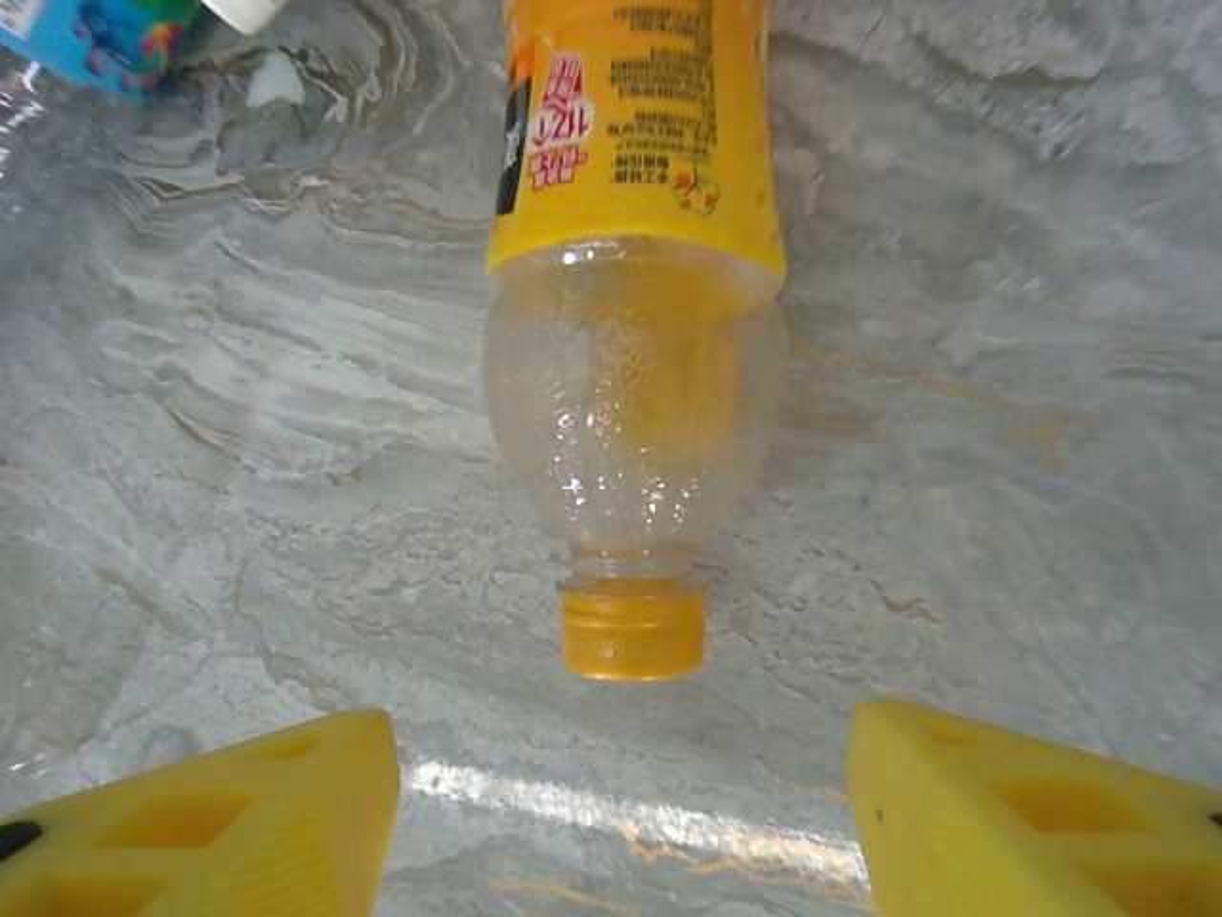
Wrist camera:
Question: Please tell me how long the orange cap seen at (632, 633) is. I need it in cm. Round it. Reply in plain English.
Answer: The length of the orange cap seen at (632, 633) is about 3 centimeters.

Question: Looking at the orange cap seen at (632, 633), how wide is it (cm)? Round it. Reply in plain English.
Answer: The width across the orange cap seen at (632, 633) works out to 2 centimeters.

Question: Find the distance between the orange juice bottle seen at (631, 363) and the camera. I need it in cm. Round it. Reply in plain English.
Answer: The z-distance from the camera to the orange juice bottle seen at (631, 363) is 13 centimeters.

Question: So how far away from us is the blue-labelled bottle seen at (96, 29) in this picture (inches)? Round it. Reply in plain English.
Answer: In this image, the depth of the blue-labelled bottle seen at (96, 29) is roughly 8 inches.

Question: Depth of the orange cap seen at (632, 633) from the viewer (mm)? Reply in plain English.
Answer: The range from the camera to the orange cap seen at (632, 633) is 143 millimeters.

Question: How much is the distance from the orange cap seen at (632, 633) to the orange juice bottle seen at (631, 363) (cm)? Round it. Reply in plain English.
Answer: The vector from the orange cap seen at (632, 633) to the orange juice bottle seen at (631, 363) has a length of 5 centimeters.

